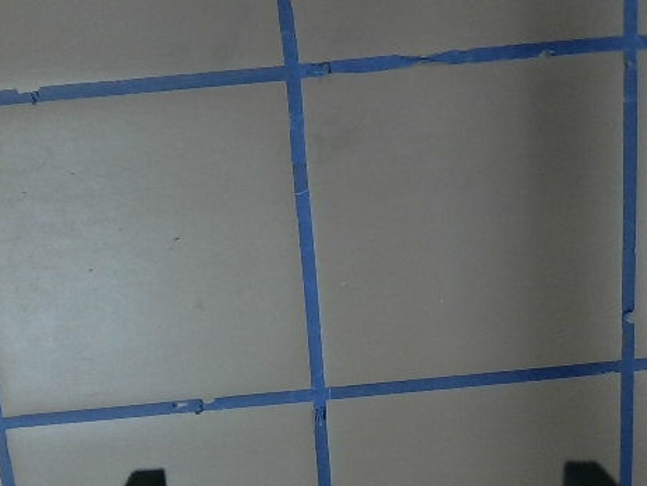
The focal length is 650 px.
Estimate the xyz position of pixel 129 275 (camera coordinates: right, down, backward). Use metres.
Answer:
(-0.143, 0.024, -0.479)

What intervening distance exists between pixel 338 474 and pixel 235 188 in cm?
24.0

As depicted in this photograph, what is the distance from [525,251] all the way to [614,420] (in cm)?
15.8

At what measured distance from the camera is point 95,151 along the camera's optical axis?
461 mm

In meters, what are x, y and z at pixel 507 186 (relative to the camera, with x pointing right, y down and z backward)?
(0.134, -0.041, -0.479)

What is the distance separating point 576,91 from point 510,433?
10.42 inches

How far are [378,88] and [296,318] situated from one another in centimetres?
17.9

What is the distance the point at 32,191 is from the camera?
0.464m

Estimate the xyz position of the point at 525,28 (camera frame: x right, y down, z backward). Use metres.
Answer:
(0.141, -0.150, -0.458)

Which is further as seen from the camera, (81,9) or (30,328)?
(30,328)

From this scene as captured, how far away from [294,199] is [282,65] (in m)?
0.095

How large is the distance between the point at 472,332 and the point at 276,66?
0.245m

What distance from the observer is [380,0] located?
1.477 ft

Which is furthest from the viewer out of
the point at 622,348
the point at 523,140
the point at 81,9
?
the point at 622,348

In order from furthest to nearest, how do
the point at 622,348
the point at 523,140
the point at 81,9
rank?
the point at 622,348
the point at 523,140
the point at 81,9

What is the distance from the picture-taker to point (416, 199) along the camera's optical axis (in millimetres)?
477

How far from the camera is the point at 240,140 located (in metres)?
0.464

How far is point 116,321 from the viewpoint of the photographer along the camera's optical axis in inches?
19.09

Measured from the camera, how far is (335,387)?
50.2 centimetres

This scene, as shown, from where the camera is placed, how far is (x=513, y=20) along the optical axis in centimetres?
45.6

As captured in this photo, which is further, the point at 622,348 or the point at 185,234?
the point at 622,348

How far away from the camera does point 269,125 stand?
0.463 meters

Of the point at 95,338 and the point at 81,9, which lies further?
the point at 95,338
